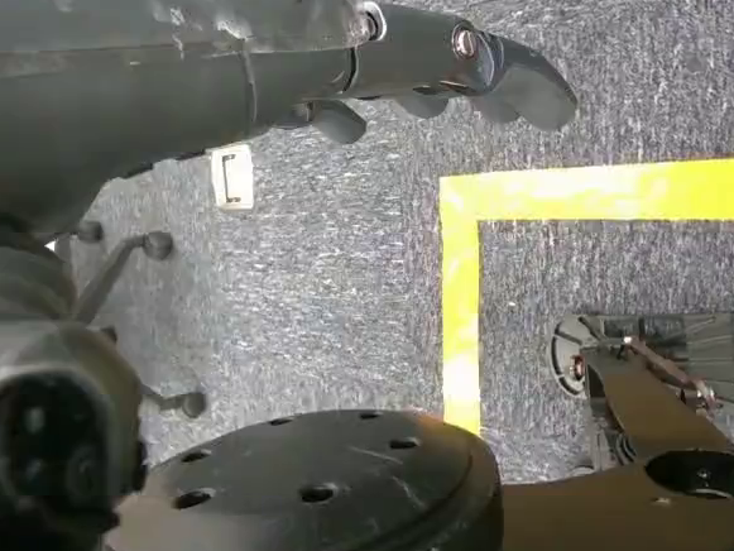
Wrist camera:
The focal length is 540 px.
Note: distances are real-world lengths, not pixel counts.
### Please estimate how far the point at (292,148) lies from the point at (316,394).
39.3 centimeters

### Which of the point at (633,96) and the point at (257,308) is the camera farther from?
the point at (257,308)

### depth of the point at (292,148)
86.5 centimeters

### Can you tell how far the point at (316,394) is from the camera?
89.4 centimeters

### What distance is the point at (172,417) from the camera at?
116.8 centimeters

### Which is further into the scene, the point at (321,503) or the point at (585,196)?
the point at (585,196)

